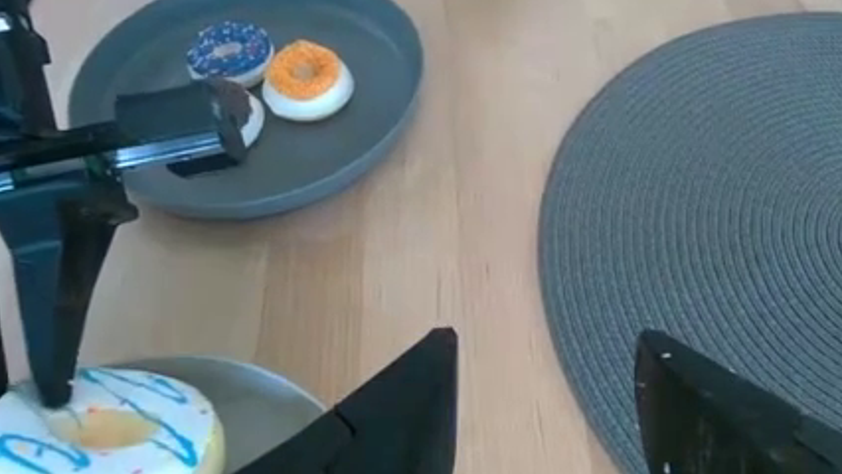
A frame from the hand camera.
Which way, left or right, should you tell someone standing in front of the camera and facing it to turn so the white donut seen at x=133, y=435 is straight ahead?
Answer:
Right.
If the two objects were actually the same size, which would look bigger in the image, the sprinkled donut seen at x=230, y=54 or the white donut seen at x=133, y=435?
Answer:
The white donut.
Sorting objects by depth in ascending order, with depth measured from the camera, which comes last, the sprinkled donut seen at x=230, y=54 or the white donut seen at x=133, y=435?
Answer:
The sprinkled donut.
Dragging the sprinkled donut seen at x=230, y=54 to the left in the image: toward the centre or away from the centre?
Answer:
Away from the centre.
